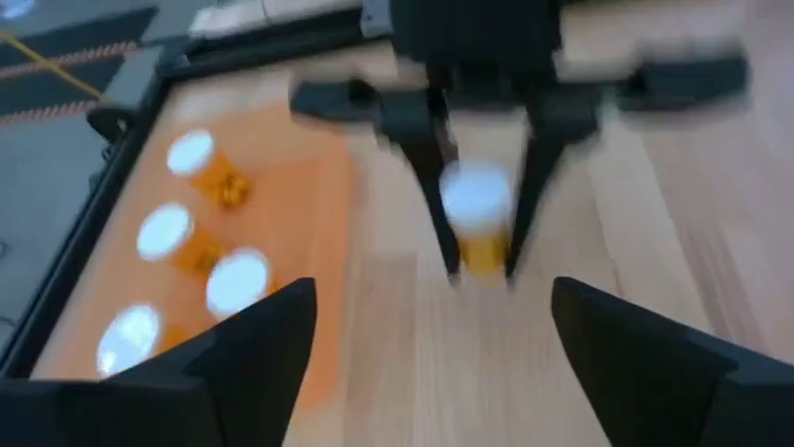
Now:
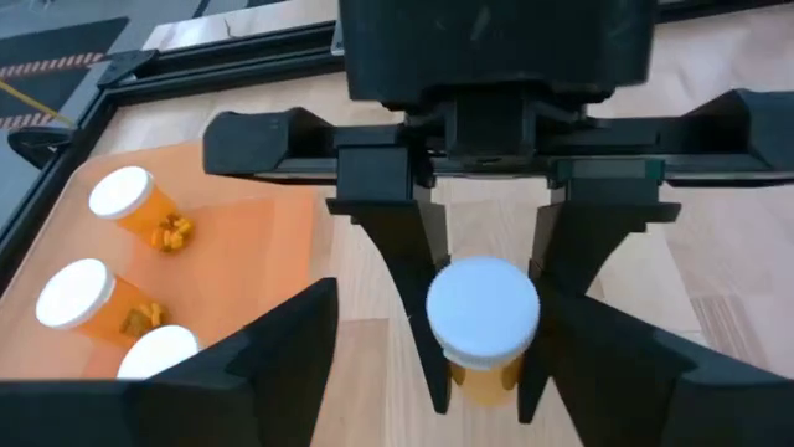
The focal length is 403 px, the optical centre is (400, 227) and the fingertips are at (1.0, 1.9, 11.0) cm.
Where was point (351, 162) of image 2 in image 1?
[392, 103]
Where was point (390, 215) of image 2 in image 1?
[418, 138]
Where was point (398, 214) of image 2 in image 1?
[424, 137]
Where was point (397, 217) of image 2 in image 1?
[423, 141]
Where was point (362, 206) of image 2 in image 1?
[399, 130]
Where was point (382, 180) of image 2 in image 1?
[412, 114]
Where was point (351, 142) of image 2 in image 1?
[392, 90]
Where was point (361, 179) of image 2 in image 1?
[398, 113]
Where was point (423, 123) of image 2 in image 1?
[439, 77]
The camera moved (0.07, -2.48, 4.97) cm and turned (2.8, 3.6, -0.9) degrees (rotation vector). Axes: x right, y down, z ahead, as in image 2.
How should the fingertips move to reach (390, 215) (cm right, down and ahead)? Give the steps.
Same point in image 1: (418, 138)
Lens distortion: small
Without the rotation = (418, 138) rotated by (-2.8, -3.6, 0.9) degrees = (394, 159)
Parallax in y = 159 - 215 = -56 px
Pixels from centre = 159 - 227 = -68 px
Depth = (focal length × move down - pixels from centre × move ahead) / parallax = (403 × (-2.48) - (-68) × 4.97) / (-56) = (-999.44 - (-337.96)) / (-56) = -661.48 / (-56) = 11.8 cm
Right of the camera = (x - centre x) × depth / focal length = (390 - 400) × 11.8 / 403 = -0.3 cm
Down from the camera = (y - centre y) × depth / focal length = (215 - 227) × 11.8 / 403 = -0.4 cm
From the fingertips = (right, down, depth) - fingertips = (-0.3, -0.4, 11.8) - (1.0, 1.9, 11.0) = (-1.3, -2.3, 0.8) cm
Between the fingers? no
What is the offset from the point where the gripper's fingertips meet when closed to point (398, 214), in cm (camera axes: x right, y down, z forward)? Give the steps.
Same point in image 1: (424, 137)
Lens distortion: small
Without the rotation = (424, 137) rotated by (-2.8, -3.6, 0.9) degrees = (400, 158)
Parallax in y = 158 - 214 = -56 px
Pixels from centre = 158 - 227 = -69 px
Depth = (focal length × move down - pixels from centre × move ahead) / parallax = (403 × (-2.48) - (-69) × 4.97) / (-56) = (-999.44 - (-342.93)) / (-56) = -656.51 / (-56) = 11.7 cm
Right of the camera = (x - centre x) × depth / focal length = (398 - 400) × 11.7 / 403 = -0.1 cm
Down from the camera = (y - centre y) × depth / focal length = (214 - 227) × 11.7 / 403 = -0.4 cm
From the fingertips = (right, down, depth) - fingertips = (-0.1, -0.4, 11.7) - (1.0, 1.9, 11.0) = (-1.1, -2.3, 0.7) cm
Between the fingers? no
